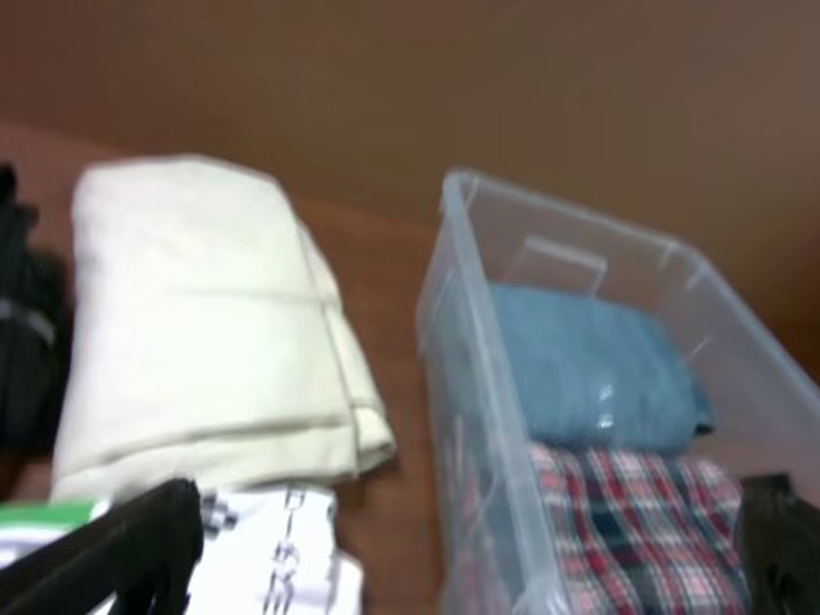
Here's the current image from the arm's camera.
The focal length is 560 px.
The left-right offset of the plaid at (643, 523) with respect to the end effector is 10.9 cm right.
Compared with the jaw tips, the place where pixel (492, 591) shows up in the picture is lower.
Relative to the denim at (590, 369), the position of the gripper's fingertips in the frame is lower.
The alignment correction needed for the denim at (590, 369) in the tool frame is 9.2 cm right and 16.1 cm down.
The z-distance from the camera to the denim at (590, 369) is 43.3 cm.
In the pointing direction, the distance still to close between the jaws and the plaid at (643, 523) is 18.4 cm.
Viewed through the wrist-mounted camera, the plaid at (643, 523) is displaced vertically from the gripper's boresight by 20.4 cm down.
